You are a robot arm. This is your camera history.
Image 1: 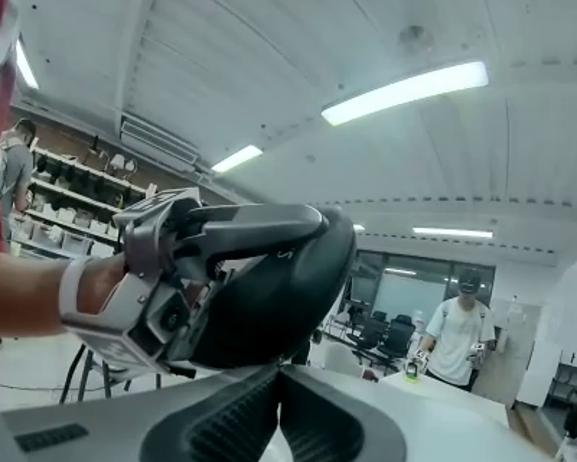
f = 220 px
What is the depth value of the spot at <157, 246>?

Close to 0.13 meters.

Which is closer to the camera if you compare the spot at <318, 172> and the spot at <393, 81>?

The spot at <393, 81>.

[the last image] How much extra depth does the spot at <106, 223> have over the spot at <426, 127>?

Close to 1.01 meters.

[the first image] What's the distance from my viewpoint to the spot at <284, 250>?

The camera is 0.14 meters from the spot at <284, 250>.

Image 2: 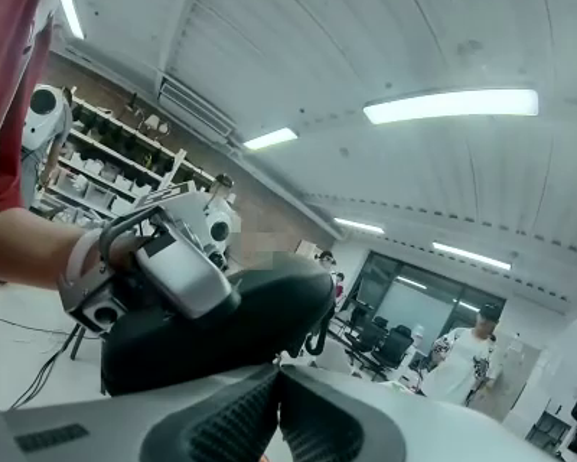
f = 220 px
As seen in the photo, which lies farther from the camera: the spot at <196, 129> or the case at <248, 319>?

The spot at <196, 129> sits farther back.

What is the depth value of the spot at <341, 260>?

I'd estimate 5.28 meters.

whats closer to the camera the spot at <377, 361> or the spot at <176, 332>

The spot at <176, 332> is the nearer one.

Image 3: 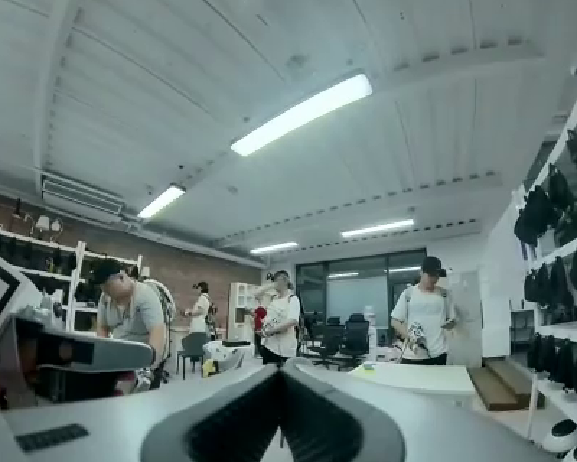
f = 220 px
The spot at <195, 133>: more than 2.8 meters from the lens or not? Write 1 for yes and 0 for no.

0

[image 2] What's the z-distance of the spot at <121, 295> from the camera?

Close to 0.13 meters.

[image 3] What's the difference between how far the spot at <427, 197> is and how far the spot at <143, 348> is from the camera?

The spot at <427, 197> is 2.72 meters farther back.

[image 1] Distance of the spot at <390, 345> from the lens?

3.59 meters from the camera.

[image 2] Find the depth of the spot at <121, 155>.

Close to 2.83 meters.

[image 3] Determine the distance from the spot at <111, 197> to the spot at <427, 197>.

~4.81 meters

